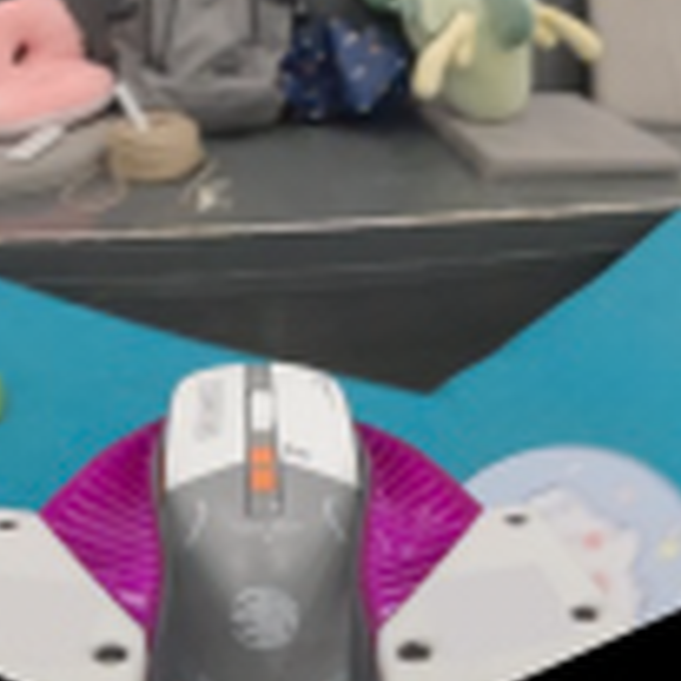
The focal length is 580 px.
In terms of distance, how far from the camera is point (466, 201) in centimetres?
79.5

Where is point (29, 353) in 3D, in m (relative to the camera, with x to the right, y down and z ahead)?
(-0.273, 0.023, 0.466)

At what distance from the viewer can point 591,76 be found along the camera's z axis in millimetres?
1199

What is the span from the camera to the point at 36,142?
0.793 metres

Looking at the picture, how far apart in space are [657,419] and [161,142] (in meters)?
0.735

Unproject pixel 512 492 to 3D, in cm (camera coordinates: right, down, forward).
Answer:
(11.7, 10.7, 37.2)

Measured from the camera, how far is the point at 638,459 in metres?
0.395

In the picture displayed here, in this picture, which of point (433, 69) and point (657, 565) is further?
point (433, 69)

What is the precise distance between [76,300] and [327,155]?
486 mm

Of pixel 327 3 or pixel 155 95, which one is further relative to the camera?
pixel 327 3

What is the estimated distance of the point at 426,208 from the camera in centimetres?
76.9

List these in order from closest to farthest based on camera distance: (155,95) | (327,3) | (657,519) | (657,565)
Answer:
(657,565), (657,519), (155,95), (327,3)

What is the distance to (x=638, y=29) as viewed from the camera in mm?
1138

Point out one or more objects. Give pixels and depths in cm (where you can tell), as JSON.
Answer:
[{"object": "round white patterned disc", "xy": [571, 499], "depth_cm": 36.3}, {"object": "teal desk mat", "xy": [585, 347], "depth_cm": 51.8}, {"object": "white-and-grey mouse", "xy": [267, 525]}]

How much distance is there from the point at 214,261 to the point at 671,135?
1.128 metres

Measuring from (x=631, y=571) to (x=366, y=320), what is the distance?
55.3 cm

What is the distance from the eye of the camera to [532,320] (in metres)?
0.872

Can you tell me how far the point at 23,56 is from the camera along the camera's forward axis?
924 millimetres
